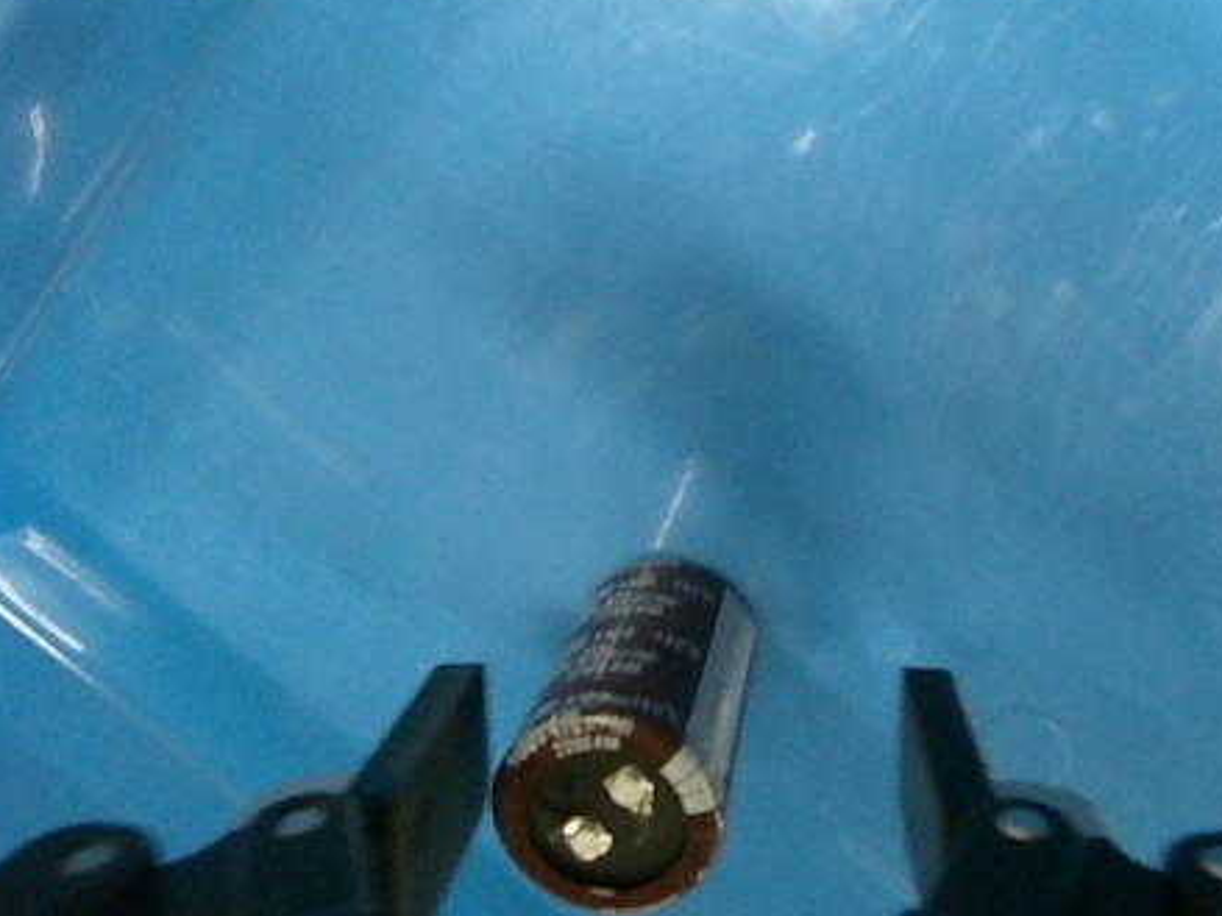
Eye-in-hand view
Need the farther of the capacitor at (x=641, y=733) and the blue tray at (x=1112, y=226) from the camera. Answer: Looks like the blue tray.
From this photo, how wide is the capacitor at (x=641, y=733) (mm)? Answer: Around 28 mm, I'd say.
